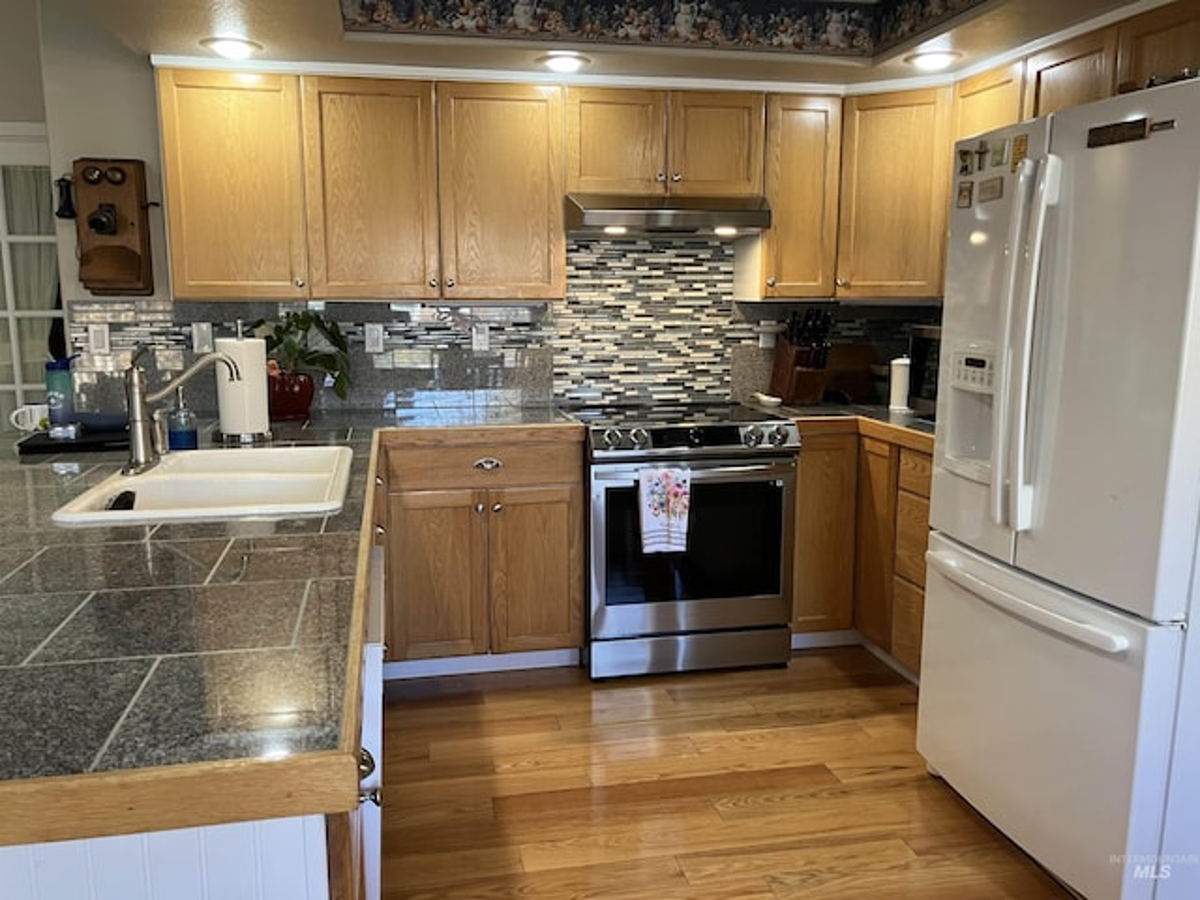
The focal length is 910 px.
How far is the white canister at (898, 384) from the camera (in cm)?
353.3
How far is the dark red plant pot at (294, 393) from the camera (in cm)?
329.1
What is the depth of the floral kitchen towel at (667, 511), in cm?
316.8
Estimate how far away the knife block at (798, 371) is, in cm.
370.9
